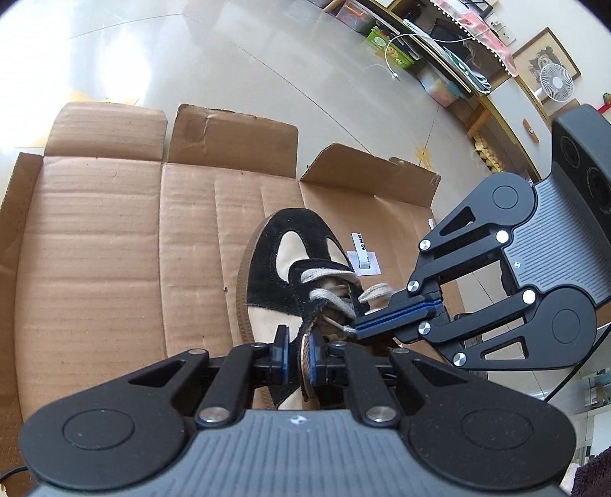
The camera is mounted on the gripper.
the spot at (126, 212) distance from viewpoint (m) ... 0.201
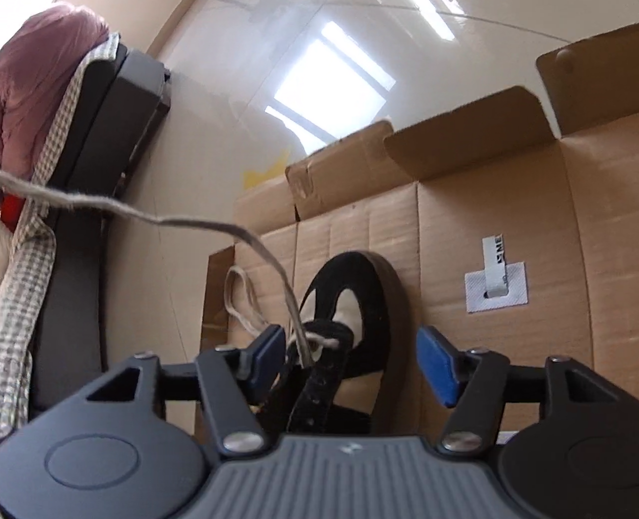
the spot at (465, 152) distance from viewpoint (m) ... 0.260
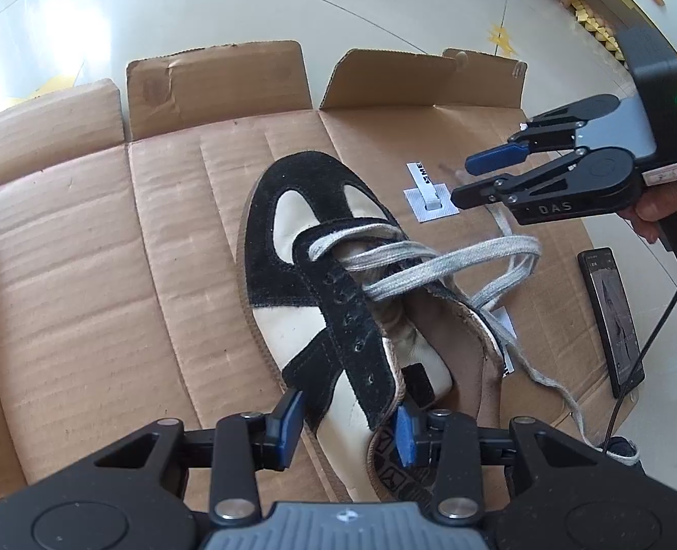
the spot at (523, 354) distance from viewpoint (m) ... 0.278
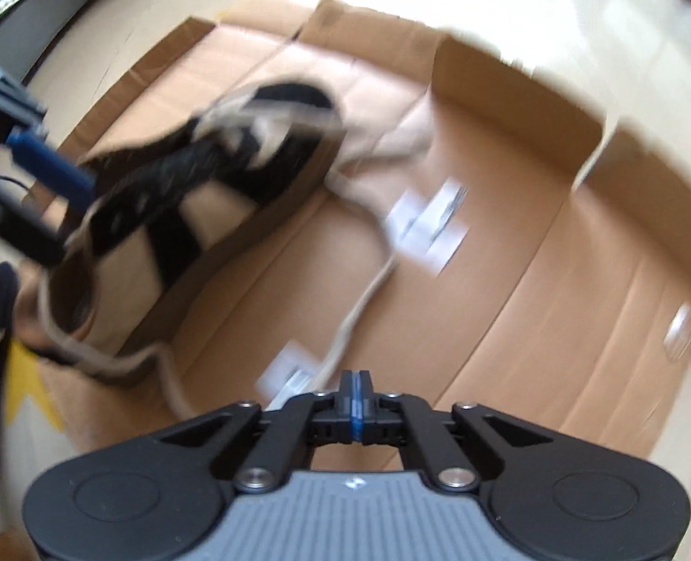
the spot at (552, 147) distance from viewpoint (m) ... 0.187
